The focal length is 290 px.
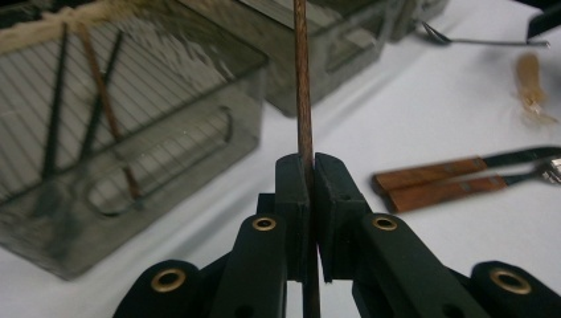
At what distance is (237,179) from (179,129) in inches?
2.83

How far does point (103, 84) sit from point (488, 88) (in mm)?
384

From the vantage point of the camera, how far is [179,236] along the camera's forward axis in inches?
7.01

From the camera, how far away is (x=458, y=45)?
0.356 meters

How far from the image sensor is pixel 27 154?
0.664 ft

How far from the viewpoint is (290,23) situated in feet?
1.148

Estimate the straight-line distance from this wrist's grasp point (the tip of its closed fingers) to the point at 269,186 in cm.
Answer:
9.6

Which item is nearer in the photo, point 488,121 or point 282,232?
point 282,232

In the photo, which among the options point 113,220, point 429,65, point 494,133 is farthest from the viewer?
point 429,65

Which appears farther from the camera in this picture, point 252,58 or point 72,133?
point 72,133

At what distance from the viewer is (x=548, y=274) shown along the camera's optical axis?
0.607 ft

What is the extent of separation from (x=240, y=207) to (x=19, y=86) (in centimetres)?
22.1

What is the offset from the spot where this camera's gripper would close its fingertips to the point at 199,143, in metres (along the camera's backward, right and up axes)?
(-0.051, -0.056, 0.016)

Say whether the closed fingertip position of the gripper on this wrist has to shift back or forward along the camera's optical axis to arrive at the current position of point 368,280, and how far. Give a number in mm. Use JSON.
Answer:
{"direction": "back", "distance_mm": 45}

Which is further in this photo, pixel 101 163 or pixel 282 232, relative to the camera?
pixel 101 163

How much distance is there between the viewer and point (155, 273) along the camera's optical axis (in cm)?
5.7

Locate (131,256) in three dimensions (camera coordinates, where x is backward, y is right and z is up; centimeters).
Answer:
(-16.8, -8.8, -5.7)

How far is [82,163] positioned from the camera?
0.114m

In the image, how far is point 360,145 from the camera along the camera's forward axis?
239 mm

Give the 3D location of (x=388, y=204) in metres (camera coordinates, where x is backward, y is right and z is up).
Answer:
(-0.206, 0.077, -0.033)

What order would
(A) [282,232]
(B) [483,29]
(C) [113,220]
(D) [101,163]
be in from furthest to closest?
(B) [483,29] → (C) [113,220] → (D) [101,163] → (A) [282,232]

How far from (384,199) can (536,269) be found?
0.104 meters

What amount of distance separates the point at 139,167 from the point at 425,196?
0.183m

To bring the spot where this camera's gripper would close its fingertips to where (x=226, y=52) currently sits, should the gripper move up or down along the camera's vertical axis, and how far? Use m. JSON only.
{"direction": "up", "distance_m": 0.080}

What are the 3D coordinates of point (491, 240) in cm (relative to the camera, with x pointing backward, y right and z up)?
(-19.6, 14.5, -5.6)

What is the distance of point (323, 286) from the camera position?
0.168 m

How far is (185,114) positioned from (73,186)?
0.056m
